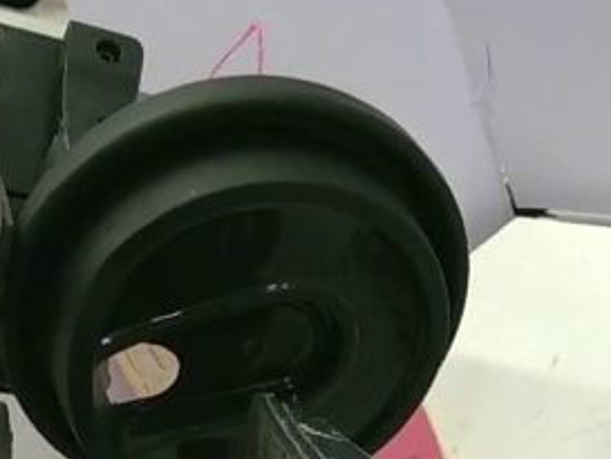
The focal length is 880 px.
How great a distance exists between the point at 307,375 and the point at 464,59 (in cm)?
83.2

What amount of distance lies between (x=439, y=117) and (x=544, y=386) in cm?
33.7

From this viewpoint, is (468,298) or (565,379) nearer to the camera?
(565,379)

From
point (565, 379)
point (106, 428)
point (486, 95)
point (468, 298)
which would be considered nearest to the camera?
point (106, 428)

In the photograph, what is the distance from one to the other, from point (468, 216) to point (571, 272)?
16.3 centimetres

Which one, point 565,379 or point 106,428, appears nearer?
point 106,428

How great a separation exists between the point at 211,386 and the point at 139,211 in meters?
0.04

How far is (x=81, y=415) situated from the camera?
0.14 m

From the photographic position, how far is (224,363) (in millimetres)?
155

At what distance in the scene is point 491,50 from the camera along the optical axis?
92.0 centimetres

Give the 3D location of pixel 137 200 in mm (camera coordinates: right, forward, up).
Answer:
(-26, 136, 5)

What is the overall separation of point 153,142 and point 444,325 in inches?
2.50

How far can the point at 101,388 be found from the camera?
0.477ft

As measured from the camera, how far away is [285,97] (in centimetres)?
14.2

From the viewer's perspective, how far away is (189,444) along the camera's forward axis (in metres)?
0.16

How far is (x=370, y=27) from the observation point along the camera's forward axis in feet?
2.91

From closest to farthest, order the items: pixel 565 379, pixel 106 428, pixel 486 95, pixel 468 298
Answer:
pixel 106 428, pixel 565 379, pixel 468 298, pixel 486 95

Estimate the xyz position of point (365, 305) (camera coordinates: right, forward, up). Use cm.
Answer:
(1.0, 15.7, -1.3)

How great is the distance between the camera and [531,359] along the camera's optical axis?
74.9 cm

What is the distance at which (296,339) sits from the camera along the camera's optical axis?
0.519 feet

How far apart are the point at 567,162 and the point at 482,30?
0.15 metres

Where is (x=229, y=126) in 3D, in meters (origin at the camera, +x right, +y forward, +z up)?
(-0.012, 0.141, 0.016)
